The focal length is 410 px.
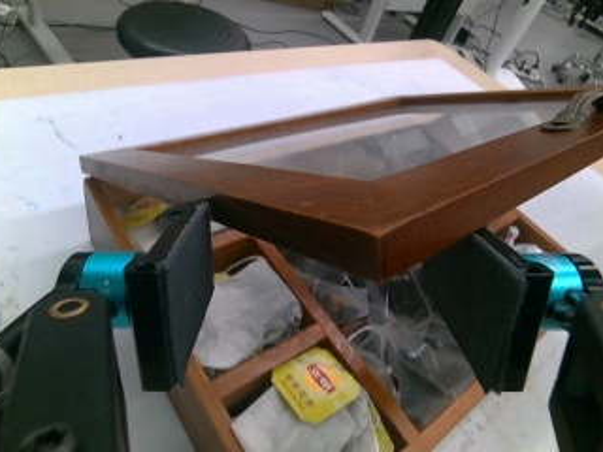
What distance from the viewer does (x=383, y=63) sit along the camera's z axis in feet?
1.802

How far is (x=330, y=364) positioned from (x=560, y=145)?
0.396 ft

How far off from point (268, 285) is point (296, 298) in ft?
0.050

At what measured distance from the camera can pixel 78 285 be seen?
0.076m

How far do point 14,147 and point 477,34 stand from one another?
3402mm

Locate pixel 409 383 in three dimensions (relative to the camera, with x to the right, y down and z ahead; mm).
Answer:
(52, 76, 199)

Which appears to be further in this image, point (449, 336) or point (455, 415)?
point (449, 336)

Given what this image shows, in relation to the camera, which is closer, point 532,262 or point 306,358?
point 532,262

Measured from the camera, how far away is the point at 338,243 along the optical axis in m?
0.078

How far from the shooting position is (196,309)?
87 millimetres

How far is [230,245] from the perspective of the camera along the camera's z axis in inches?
8.13

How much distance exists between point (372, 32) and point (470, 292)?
8.230ft

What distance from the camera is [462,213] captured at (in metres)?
0.085

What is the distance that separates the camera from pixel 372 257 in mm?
73

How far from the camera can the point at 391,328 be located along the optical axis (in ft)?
0.725

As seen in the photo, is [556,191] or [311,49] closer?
[556,191]

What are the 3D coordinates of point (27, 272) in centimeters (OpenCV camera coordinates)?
(-15.1, 2.6, 21.7)

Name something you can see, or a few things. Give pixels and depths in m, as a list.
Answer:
- yellow tea bag (317, 383): 0.171 m
- lid (449, 177): 0.095 m
